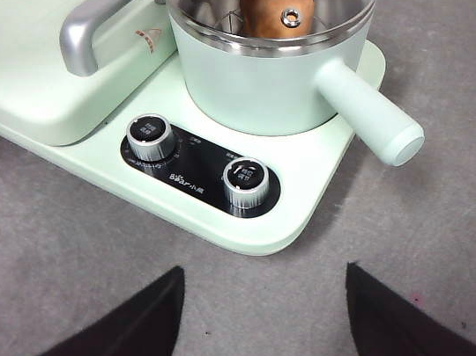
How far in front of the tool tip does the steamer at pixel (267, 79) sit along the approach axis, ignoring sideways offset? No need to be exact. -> Roughly 0.18 metres
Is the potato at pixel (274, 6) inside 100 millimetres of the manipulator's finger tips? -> No
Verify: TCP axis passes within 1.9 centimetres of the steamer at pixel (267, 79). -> No
